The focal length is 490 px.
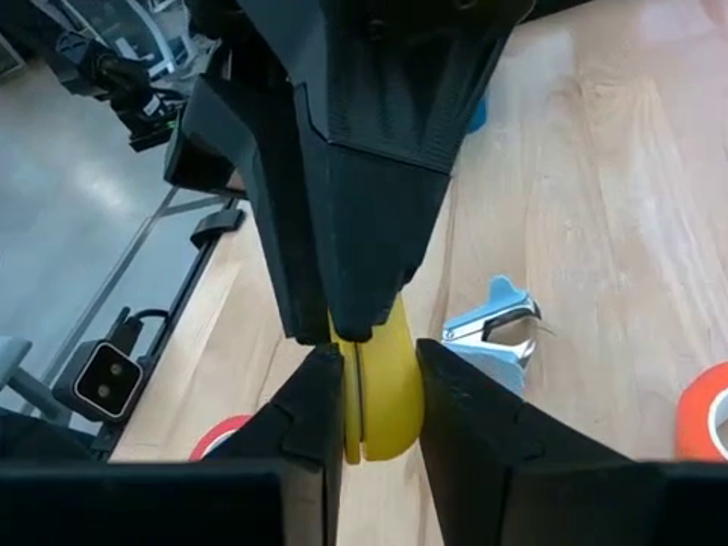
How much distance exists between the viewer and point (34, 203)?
3373mm

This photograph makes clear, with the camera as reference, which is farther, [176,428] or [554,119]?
[554,119]

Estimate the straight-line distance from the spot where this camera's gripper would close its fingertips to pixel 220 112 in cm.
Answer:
7.6

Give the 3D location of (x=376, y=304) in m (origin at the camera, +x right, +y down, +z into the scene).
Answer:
(0.002, 0.006, 0.095)

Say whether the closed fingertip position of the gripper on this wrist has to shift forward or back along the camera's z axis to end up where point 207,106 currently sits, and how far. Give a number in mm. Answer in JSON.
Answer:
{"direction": "forward", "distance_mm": 20}

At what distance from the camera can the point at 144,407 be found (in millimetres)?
352

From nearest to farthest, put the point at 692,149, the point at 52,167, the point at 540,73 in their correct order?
the point at 692,149 → the point at 540,73 → the point at 52,167

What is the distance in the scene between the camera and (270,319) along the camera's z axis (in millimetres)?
362

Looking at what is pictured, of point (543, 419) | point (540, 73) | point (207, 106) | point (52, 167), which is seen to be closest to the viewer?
point (543, 419)

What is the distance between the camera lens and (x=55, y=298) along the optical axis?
2.32 metres

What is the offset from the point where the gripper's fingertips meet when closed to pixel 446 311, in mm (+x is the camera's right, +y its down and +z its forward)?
(47, 5, 195)

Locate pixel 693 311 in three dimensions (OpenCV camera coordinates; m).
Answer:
(0.159, 0.019, 0.247)

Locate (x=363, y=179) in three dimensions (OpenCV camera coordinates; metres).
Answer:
(0.000, -0.017, 0.092)

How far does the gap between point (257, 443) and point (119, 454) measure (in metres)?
0.33

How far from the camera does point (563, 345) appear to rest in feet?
0.86

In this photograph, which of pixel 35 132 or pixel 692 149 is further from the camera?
pixel 35 132

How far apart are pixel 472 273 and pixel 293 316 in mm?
227

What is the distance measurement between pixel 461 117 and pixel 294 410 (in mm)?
69

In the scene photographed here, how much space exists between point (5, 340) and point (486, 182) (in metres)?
0.88

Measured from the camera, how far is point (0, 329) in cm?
230.6

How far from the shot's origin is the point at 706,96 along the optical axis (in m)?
0.34

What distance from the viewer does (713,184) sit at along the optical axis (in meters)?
0.29

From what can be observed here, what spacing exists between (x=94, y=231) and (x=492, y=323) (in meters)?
2.90

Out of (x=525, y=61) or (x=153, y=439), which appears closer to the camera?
(x=153, y=439)

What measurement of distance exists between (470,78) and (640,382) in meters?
0.19

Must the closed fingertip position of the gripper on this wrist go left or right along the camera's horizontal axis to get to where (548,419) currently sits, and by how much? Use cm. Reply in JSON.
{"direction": "right", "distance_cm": 2.3}

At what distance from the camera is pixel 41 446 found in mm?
753
